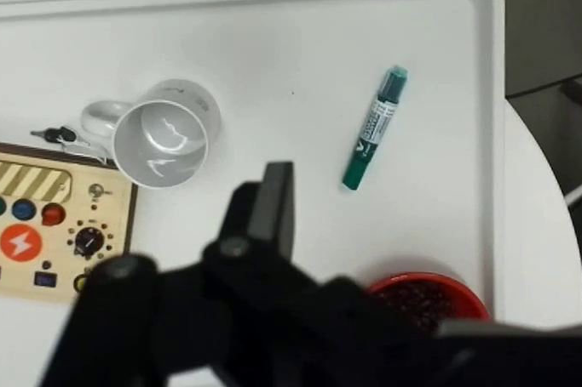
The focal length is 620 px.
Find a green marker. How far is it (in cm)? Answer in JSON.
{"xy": [382, 109], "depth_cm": 63.2}
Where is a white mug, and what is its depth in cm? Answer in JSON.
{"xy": [155, 130], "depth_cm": 62.1}
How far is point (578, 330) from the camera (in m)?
0.101
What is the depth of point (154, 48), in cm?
61.5
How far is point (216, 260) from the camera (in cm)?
11.3
